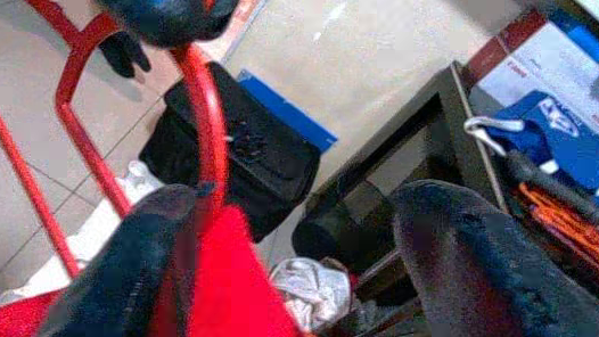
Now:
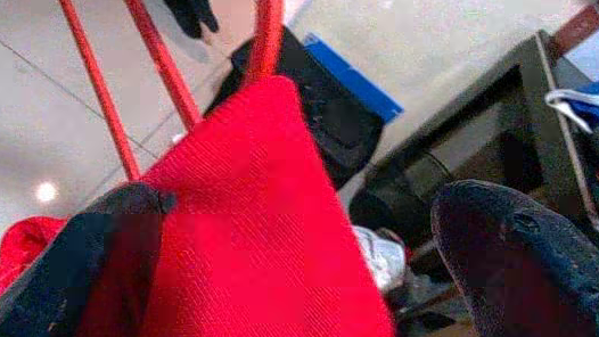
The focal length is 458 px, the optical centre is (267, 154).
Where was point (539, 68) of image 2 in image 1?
[456, 97]
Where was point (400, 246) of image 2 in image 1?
[344, 274]
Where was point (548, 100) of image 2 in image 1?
[466, 127]
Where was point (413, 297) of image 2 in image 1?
[362, 324]
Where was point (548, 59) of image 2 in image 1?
[463, 88]
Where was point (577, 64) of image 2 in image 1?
[489, 91]
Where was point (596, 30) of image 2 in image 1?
[501, 60]
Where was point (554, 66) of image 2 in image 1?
[469, 94]
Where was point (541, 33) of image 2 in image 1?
[455, 63]
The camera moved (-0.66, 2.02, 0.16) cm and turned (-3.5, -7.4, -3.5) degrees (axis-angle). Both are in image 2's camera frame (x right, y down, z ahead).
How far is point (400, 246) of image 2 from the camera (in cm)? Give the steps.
Same point in image 1: (344, 274)
Lens distortion: small
With the camera's turn undone = (344, 274) rotated by (3.5, 7.4, 3.5) degrees = (398, 254)
Disparity in y = 254 - 246 = 8 px, too small to triangulate
Depth by eye ≈ 110.8 cm
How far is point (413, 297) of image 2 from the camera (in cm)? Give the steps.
Same point in image 1: (362, 324)
Lens distortion: small
With the camera's turn undone = (362, 324) rotated by (3.5, 7.4, 3.5) degrees = (413, 305)
Disparity in y = 305 - 297 = 8 px, too small to triangulate
Depth by eye ≈ 93.0 cm
